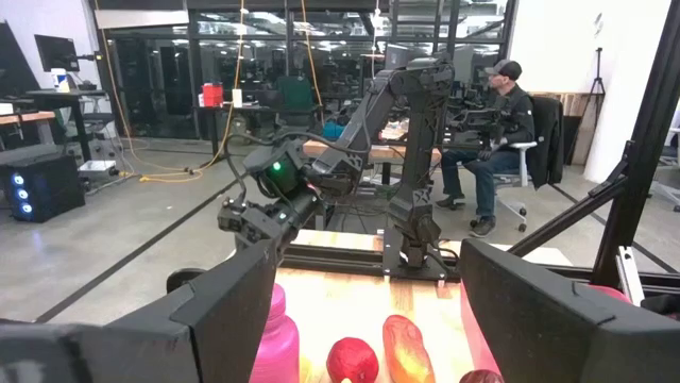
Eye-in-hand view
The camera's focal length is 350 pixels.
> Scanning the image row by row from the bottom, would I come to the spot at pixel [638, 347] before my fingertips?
Yes.
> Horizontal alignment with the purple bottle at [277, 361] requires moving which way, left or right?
I'm going with left.
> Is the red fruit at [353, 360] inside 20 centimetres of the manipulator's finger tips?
No.
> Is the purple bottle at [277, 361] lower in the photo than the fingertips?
Yes.
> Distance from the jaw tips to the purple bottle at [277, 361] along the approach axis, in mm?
175 millimetres or so.
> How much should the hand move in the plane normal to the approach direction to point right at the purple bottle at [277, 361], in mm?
Move 77 millimetres left and 225 millimetres down.
